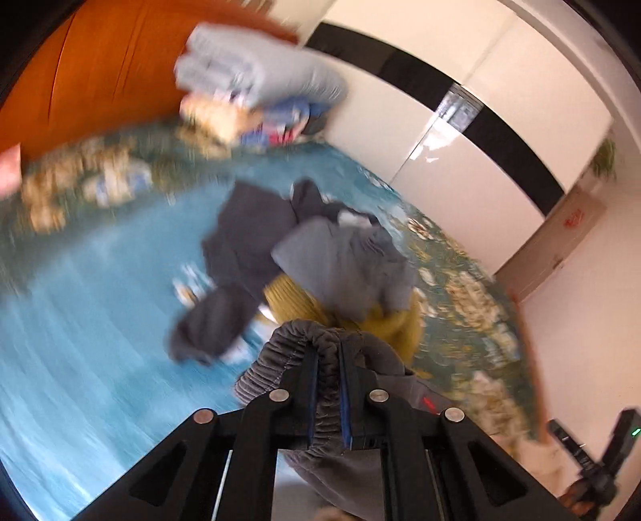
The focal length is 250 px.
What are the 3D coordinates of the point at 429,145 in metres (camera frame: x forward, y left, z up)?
(1.143, -0.596, 0.780)

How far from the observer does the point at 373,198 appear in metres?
1.025

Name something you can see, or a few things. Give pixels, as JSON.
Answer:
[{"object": "soft gray hoodie", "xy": [297, 341]}]

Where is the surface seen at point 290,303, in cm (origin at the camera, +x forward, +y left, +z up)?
(41.4, 5.6, -3.2)

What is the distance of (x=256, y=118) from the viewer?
0.704 meters

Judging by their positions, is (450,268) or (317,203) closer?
(317,203)

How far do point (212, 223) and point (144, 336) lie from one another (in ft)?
0.950

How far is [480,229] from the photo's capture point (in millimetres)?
1245

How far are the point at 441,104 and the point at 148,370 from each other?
1.665 meters

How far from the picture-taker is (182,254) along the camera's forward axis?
405 mm

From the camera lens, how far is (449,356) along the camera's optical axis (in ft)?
1.897

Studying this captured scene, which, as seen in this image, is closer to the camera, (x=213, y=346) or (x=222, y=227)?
(x=213, y=346)

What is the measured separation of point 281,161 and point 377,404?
36.53 inches

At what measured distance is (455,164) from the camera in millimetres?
1137

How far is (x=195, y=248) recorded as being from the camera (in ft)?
1.405

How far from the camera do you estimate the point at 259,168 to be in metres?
0.731

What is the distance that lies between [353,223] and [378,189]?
722mm

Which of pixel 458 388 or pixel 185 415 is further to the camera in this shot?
pixel 458 388
